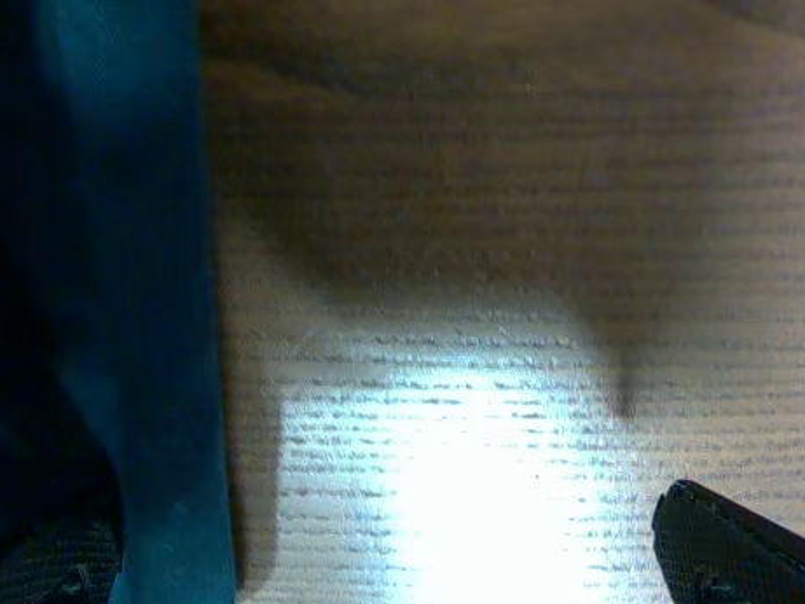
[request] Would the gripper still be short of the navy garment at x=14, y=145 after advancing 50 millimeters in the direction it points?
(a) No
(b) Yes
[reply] a
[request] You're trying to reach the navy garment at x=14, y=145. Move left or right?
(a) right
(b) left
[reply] b
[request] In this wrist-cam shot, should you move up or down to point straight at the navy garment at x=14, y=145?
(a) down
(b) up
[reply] b
